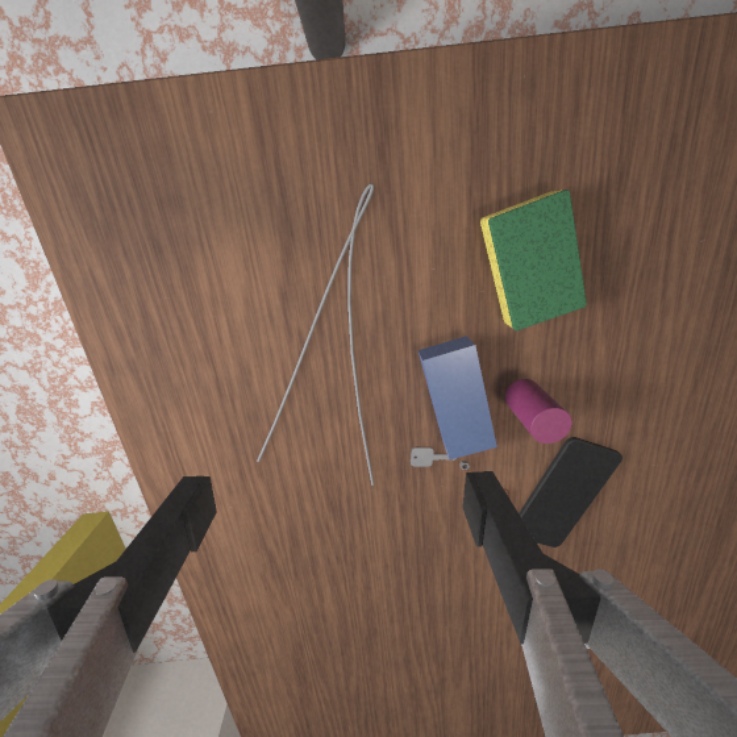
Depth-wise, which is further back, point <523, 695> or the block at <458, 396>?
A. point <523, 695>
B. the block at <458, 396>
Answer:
A
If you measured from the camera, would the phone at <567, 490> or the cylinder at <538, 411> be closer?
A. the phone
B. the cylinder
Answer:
B
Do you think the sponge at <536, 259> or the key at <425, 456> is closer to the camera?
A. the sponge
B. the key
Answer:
A
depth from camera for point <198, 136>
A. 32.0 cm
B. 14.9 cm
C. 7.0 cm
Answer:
A
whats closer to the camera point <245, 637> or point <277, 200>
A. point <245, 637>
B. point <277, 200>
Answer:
B
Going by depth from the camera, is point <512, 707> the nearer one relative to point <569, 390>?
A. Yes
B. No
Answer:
B
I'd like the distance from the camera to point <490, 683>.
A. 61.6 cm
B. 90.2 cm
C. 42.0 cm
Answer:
A
